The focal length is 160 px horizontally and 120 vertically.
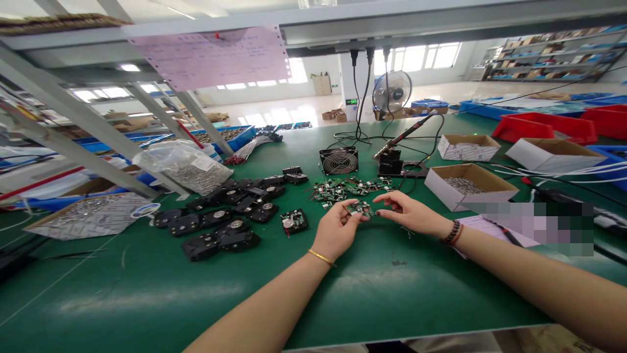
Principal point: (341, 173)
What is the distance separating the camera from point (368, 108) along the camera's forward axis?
3.265m

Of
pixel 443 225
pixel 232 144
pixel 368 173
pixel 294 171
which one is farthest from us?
pixel 232 144

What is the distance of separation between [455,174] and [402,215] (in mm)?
295

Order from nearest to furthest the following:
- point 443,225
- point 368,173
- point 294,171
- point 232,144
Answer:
point 443,225, point 294,171, point 368,173, point 232,144

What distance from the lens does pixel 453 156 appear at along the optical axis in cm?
56.4

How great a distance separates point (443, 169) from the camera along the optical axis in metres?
0.436

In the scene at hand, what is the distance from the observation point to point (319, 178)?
0.506 metres

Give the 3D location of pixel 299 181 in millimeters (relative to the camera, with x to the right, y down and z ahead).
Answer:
(-135, 35, 513)

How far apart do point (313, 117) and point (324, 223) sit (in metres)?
8.326

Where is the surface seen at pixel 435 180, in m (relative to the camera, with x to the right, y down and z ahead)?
(0.246, 0.024, 0.411)

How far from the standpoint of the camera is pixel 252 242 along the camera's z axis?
327mm

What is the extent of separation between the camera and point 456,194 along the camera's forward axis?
0.346m

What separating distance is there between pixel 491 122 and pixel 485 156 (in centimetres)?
68.3

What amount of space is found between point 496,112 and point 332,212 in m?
1.236

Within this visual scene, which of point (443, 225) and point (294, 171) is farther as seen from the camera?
point (294, 171)

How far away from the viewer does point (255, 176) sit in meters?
0.600

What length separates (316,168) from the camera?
0.619 m

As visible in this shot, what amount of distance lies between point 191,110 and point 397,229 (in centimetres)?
88.9

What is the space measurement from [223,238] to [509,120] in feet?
3.501

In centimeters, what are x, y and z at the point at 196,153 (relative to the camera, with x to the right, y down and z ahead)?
(-46.3, -8.7, 50.3)

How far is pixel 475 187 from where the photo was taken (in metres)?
0.425
